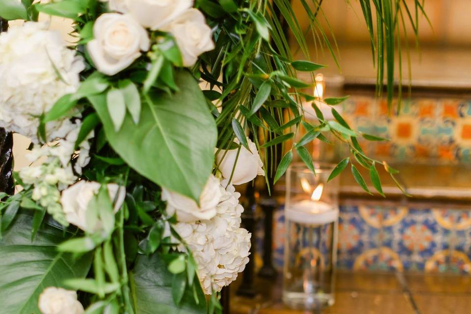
* **the large green leaf at pixel (167, 137) camera range (mm):** 777
* **measured depth of the white flower cluster at pixel (218, 242) (mm):** 863
* **the white rose at pixel (82, 199) depth (from camera) (mm):** 764
